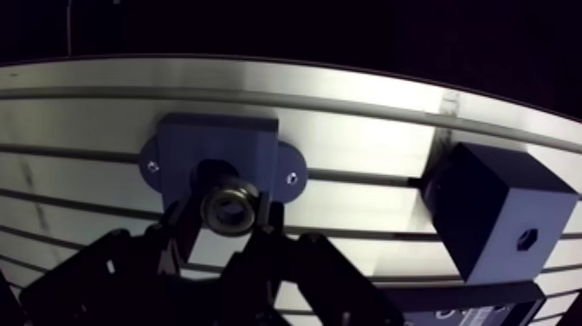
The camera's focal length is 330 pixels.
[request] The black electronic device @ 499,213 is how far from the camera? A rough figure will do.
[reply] 17 cm.
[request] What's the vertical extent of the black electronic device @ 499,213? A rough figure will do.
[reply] 7 cm.
